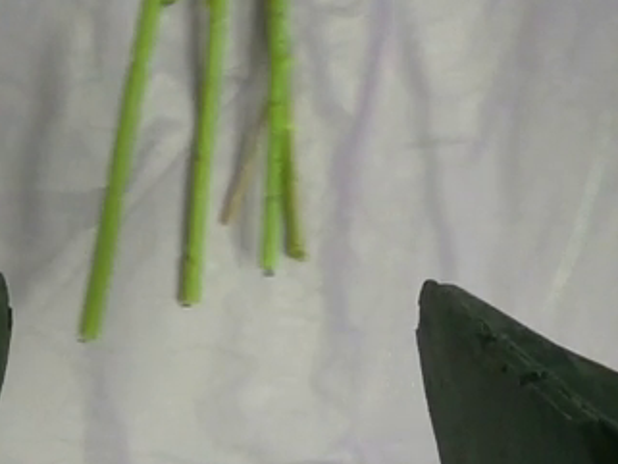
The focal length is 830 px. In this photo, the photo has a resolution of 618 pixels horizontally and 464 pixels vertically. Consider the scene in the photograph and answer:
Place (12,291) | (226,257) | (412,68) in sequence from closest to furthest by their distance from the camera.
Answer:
(12,291), (226,257), (412,68)

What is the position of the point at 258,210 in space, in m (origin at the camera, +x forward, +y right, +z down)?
(0.260, -0.016, -0.007)

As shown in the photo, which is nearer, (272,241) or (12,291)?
(12,291)

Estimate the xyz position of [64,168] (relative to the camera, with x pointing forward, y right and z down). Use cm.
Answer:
(22.3, -6.7, -1.7)

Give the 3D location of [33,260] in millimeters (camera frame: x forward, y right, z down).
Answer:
(222, -76, 8)

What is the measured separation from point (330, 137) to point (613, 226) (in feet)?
0.45

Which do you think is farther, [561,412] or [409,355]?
[409,355]

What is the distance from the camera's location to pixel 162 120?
23.6 centimetres

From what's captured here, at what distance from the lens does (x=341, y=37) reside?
0.26 metres

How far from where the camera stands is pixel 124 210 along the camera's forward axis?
23.4cm

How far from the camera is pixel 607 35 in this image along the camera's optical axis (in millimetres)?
314

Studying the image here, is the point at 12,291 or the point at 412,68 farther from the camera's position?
the point at 412,68

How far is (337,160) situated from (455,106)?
5.0cm

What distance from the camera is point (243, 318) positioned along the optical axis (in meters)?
0.26

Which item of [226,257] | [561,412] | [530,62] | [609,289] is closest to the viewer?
[561,412]

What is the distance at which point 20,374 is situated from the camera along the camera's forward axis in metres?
0.23

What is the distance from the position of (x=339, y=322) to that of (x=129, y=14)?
12.4 cm

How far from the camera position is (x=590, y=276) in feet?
1.12

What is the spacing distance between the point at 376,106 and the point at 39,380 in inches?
5.35

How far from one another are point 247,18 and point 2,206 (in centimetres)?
9.0

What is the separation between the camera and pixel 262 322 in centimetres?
26.8

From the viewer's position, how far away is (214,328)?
0.849ft

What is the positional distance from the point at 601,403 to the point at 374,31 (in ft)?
0.64
